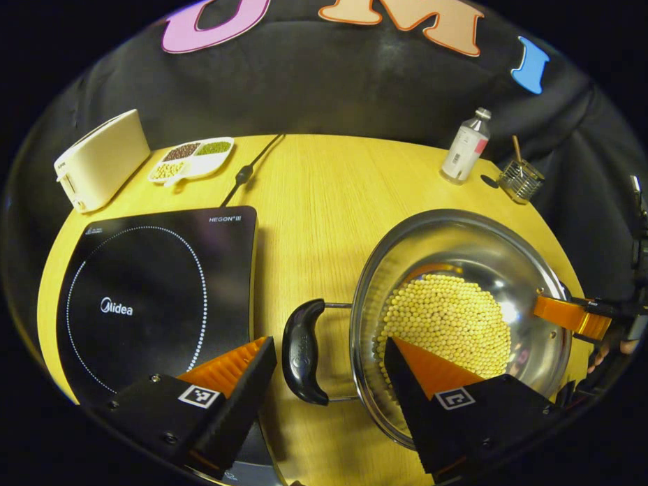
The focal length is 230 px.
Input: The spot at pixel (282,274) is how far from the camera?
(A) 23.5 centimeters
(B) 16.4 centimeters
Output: A
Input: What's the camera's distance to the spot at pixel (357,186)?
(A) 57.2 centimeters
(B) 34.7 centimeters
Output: B
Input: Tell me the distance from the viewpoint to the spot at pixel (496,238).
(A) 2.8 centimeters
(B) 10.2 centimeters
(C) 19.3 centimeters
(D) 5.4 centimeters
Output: C
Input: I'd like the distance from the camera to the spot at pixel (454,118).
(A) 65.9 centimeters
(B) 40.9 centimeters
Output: B
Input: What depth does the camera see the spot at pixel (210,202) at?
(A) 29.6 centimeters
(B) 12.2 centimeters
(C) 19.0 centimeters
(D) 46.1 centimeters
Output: A
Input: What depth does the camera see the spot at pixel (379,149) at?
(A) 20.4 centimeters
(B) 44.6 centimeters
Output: B
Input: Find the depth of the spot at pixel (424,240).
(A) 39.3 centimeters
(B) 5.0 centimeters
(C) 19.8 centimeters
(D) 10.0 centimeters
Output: C
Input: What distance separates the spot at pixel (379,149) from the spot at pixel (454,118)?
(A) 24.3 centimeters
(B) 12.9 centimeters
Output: A
